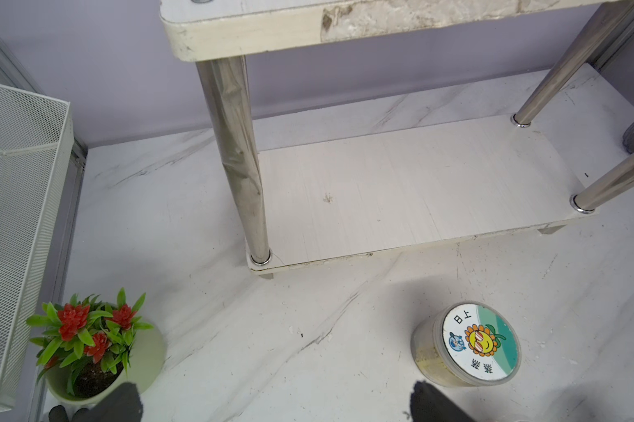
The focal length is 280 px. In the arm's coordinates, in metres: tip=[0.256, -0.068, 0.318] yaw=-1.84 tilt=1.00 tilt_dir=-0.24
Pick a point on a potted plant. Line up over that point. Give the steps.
Potted plant: at (86, 340)
Going straight down, the gripper lands at: (291, 409)
Error right in the picture ~ -0.175 m
Error up in the picture ~ 0.048 m
Picture right, in the arm's axes = (cos(yaw), sin(yaw)) = (cos(-1.84), sin(-1.84)) = (-0.266, -0.964)
Picture up, in the arm's axes = (-sin(yaw), cos(yaw)) = (0.964, -0.266)
Move = error right * picture right + error up * picture up = -0.175 * (-0.266, -0.964) + 0.048 * (0.964, -0.266) = (0.093, 0.156) m
Target = tip + move = (0.256, -0.068) + (0.093, 0.156) = (0.349, 0.088) m
Distance to move = sqrt(0.093**2 + 0.156**2) = 0.182 m
Lined up to begin with (within 0.02 m)? 0.182 >= 0.02, so no
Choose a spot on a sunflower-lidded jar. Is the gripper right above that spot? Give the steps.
Sunflower-lidded jar: at (464, 343)
Going straight down, the gripper lands at: (291, 409)
Error right in the picture ~ 0.190 m
Error up in the picture ~ 0.056 m
Picture right, in the arm's axes = (cos(yaw), sin(yaw)) = (cos(-1.84), sin(-1.84)) = (-0.266, -0.964)
Picture up, in the arm's axes = (-sin(yaw), cos(yaw)) = (0.964, -0.266)
Move = error right * picture right + error up * picture up = 0.190 * (-0.266, -0.964) + 0.056 * (0.964, -0.266) = (0.003, -0.198) m
Target = tip + move = (0.256, -0.068) + (0.003, -0.198) = (0.259, -0.266) m
Distance to move = sqrt(0.003**2 + (-0.198)**2) = 0.198 m
Lined up (within 0.02 m)? 0.198 >= 0.02, so no
